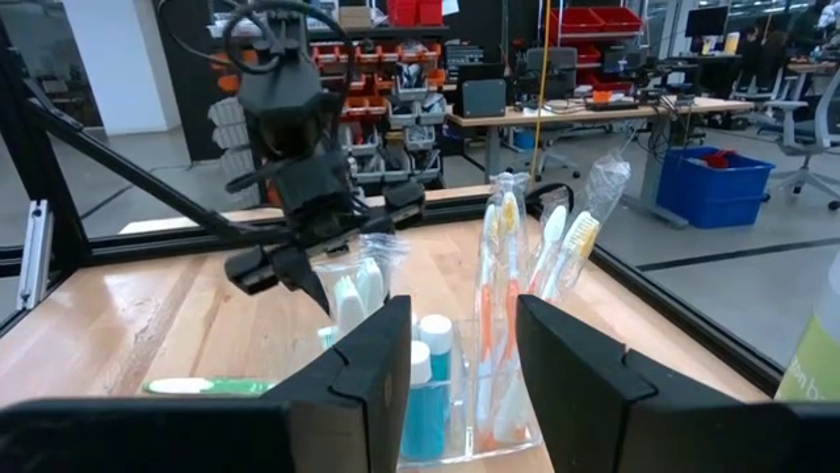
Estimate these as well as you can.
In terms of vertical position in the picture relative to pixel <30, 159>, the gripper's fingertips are further down.
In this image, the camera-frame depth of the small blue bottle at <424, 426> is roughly 29.5 cm.
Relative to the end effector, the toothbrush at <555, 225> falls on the right.
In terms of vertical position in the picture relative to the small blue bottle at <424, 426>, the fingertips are further up.
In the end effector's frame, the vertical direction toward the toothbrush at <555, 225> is down.
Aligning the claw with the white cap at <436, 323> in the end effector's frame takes 0.2 cm left and 11.0 cm down.
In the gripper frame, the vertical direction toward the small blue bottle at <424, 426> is down.
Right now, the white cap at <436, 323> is 20.3 cm from the gripper tips.
